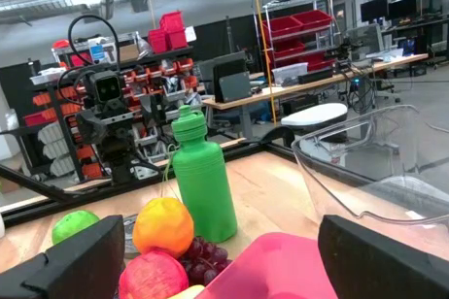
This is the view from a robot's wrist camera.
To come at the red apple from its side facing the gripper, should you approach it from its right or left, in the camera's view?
Right.
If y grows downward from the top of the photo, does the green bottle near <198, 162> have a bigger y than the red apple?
No.
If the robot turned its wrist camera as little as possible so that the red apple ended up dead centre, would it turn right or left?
Left.
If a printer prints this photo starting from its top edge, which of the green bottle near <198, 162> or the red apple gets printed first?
The green bottle.
